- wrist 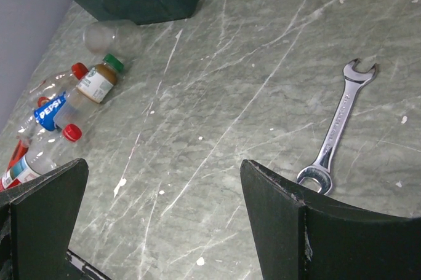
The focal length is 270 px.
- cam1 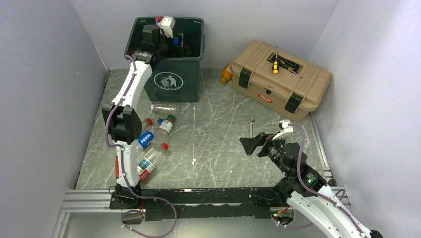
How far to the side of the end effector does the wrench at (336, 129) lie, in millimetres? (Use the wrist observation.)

184 to the right

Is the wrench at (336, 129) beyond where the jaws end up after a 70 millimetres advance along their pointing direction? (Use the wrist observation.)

yes

